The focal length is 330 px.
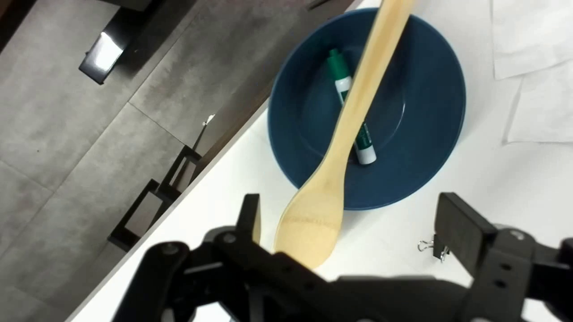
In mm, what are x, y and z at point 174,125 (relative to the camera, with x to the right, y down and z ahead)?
(-406, -130, 1161)

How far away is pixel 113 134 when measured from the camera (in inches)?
45.14

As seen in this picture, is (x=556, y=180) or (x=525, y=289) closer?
(x=525, y=289)

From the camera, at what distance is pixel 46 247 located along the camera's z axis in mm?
1268

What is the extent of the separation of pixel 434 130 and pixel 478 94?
0.270ft

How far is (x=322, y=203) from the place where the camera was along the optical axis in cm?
29.5

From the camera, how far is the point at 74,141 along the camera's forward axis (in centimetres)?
114.0

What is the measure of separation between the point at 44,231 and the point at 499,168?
4.846 feet

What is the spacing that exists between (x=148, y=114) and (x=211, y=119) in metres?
0.217

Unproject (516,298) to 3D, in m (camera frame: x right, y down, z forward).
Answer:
(0.055, 0.033, 0.079)

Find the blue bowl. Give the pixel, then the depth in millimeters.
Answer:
[428,147], 337 millimeters

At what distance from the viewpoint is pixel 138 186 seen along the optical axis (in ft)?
4.012

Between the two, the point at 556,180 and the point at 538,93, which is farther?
the point at 556,180

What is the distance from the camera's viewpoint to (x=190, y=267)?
10.7 cm

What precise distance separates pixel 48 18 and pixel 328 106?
1.087 metres

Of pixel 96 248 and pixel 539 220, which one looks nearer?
pixel 539 220

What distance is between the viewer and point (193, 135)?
1.180m

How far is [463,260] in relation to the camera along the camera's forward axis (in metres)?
0.137

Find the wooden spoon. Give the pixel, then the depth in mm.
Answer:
(345,134), 282 mm
